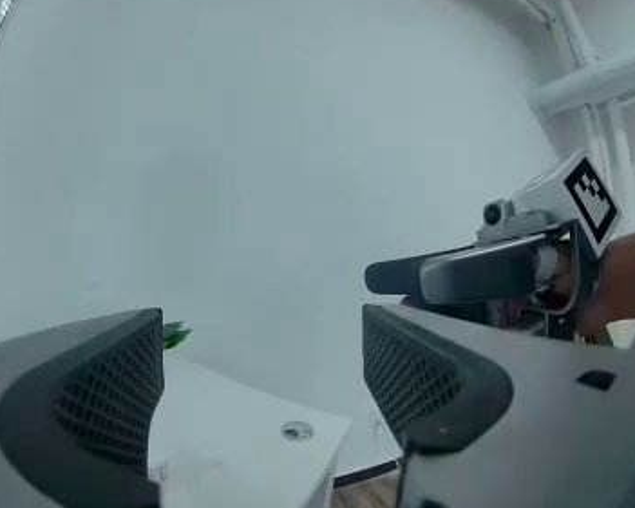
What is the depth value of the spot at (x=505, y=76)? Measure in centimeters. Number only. 137.4
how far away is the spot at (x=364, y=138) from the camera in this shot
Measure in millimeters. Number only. 1006
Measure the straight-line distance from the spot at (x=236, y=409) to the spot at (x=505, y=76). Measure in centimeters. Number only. 216.4
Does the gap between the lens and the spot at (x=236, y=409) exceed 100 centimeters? Nope.
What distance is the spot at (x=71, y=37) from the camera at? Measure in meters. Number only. 0.531
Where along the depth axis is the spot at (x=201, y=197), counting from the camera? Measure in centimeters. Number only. 80.8
